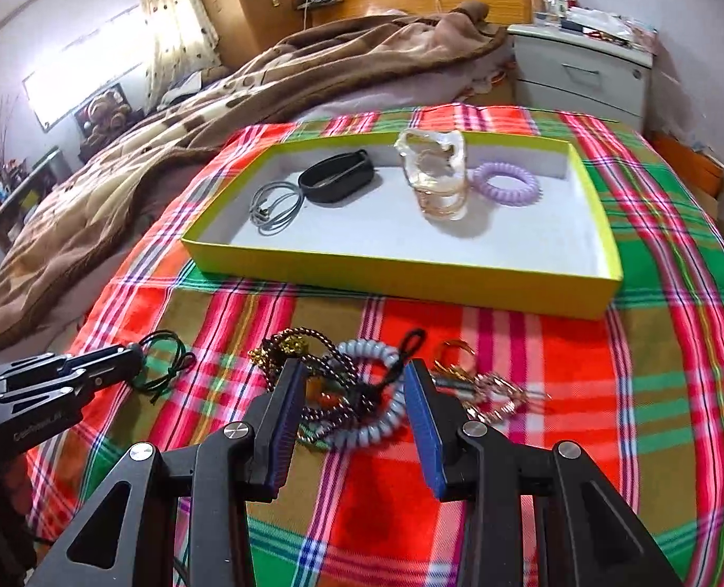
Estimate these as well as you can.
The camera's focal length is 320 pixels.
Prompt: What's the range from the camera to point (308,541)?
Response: 10.4 cm

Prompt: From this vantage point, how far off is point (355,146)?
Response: 26.9 cm

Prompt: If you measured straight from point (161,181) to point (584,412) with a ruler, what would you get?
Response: 60.2 cm

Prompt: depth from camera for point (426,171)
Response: 19.5 cm

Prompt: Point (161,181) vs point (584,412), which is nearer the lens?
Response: point (584,412)

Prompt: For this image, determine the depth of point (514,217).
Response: 19.9 cm

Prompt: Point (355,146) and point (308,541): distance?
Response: 28.7 cm

